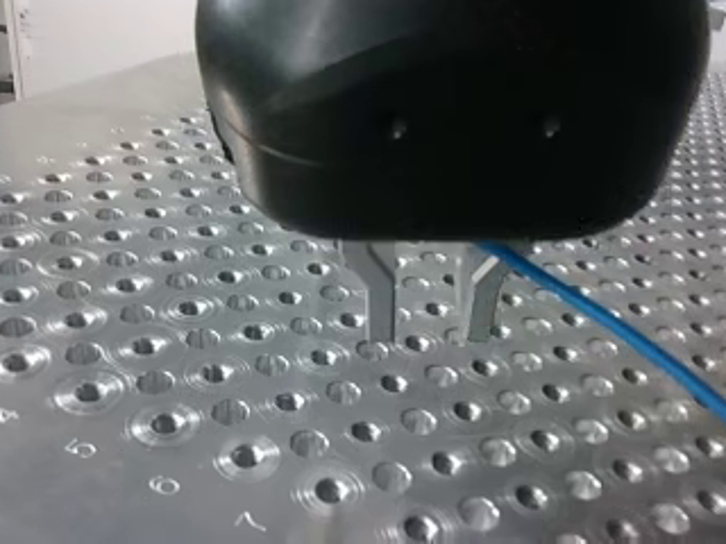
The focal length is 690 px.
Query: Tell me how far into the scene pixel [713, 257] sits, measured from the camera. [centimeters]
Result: around 27.2 cm
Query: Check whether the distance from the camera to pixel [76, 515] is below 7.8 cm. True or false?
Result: false
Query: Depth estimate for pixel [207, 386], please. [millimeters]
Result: around 166 mm
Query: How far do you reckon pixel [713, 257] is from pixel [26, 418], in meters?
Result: around 0.248 m
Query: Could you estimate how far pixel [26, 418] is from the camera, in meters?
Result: around 0.149 m
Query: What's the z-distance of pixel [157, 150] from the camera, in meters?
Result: around 0.278 m
